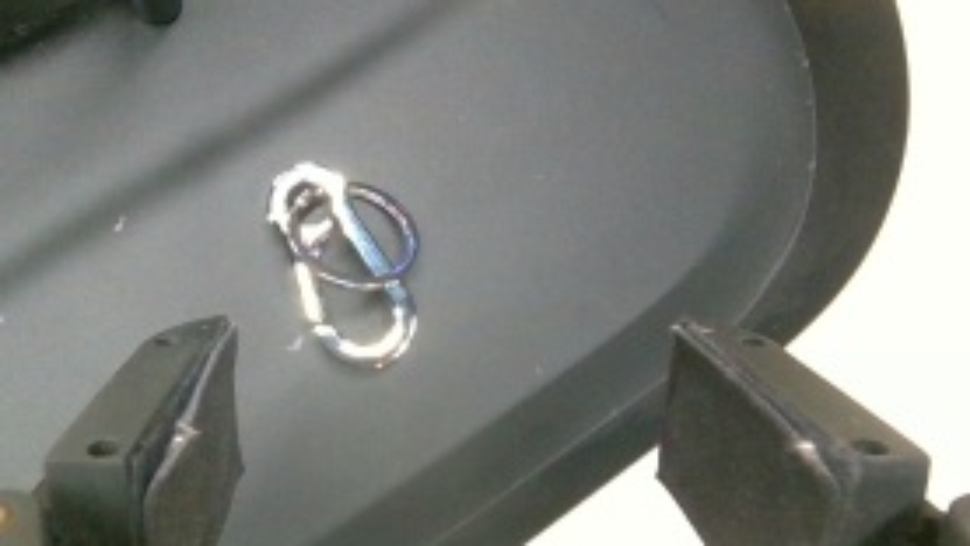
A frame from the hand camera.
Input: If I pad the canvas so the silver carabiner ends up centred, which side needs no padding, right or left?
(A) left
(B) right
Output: B
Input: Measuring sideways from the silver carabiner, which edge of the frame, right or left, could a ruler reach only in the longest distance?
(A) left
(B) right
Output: B
